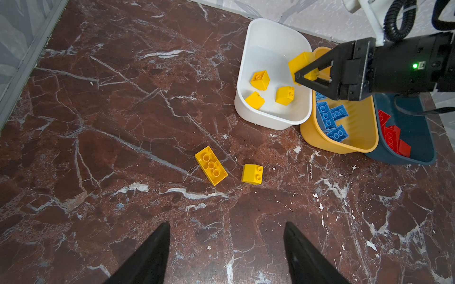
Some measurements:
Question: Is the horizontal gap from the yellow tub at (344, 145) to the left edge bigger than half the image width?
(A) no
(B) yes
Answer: (B)

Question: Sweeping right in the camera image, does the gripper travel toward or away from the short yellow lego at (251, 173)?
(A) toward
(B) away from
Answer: (A)

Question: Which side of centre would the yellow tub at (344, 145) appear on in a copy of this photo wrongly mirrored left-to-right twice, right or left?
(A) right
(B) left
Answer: (A)

